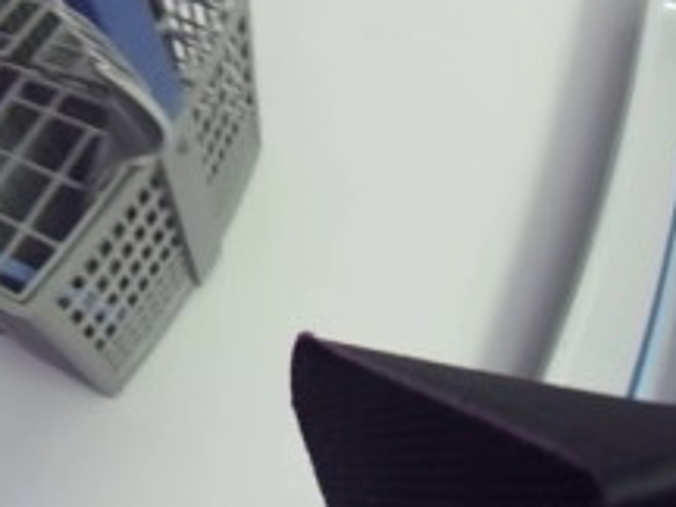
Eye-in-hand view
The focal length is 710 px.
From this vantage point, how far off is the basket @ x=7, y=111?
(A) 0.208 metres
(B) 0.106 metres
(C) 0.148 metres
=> A
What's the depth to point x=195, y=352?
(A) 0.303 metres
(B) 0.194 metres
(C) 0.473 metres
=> A
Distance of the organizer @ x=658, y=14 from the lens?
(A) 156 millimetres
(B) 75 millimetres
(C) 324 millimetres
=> C
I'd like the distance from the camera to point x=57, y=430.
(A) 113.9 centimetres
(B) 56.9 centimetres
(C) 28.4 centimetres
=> C
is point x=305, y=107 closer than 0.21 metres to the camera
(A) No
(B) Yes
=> A
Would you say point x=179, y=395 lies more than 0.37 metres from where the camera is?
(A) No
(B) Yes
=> A
